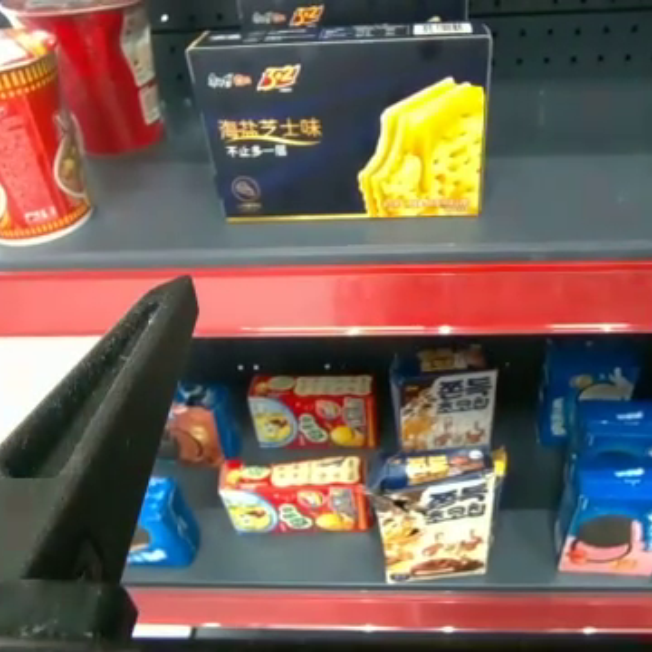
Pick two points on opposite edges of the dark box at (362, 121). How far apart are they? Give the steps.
Actual size ~ 16.7 cm
Opposite edges: (203, 125), (484, 118)
Apparent size = sqrt((484 - 203)**2 + (125 - 118)**2) = 281 px
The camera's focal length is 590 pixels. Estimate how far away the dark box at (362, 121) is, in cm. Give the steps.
Depth = focal length * actual size / apparent size = 590 * 16.7 / 281 = 35.1 cm
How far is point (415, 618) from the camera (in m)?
0.64
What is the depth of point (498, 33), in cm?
53.1
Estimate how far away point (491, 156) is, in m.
0.44
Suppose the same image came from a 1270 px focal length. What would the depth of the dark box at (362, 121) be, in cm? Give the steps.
Depth = focal length * actual size / apparent size = 1270 * 16.7 / 281 = 75.5 cm
